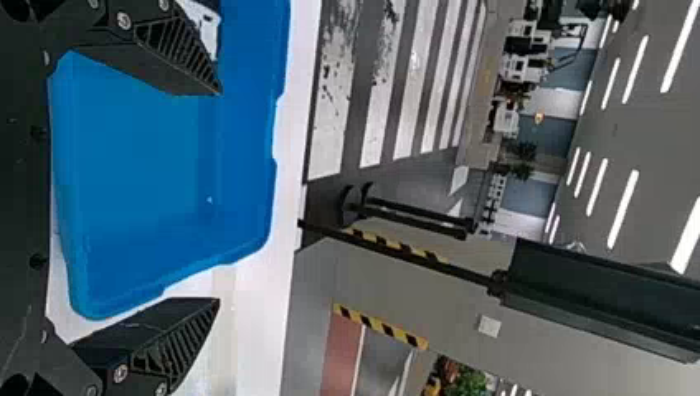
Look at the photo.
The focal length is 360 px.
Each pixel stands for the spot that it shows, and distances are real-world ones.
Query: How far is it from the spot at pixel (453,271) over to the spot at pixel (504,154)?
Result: Estimated: 1108.6cm.
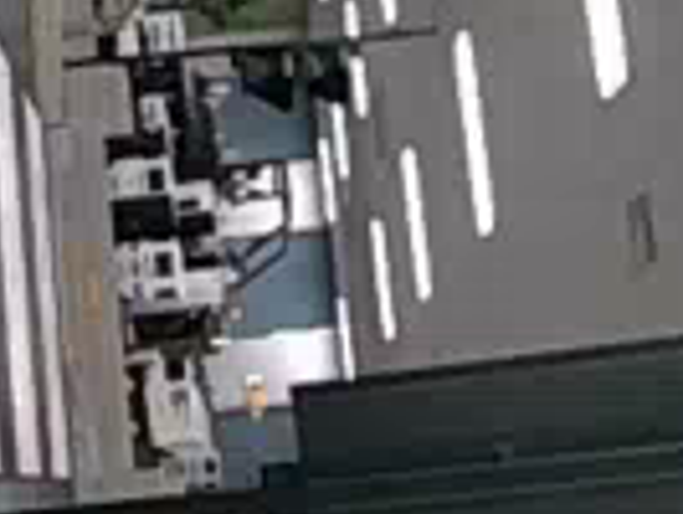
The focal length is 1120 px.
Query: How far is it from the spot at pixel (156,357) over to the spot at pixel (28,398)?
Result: Estimated: 263.7cm.
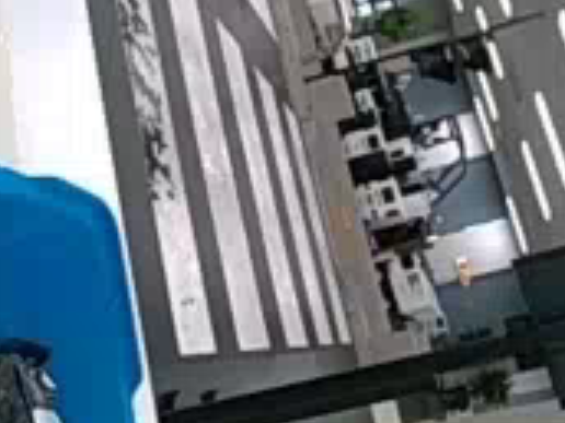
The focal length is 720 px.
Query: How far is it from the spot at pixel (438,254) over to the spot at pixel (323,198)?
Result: Estimated: 270.2cm.
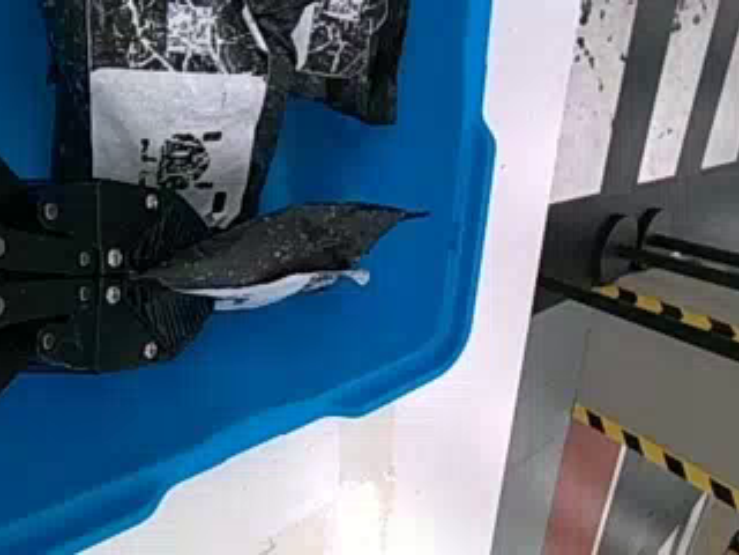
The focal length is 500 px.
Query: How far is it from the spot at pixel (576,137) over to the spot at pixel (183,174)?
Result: Estimated: 186.2cm.
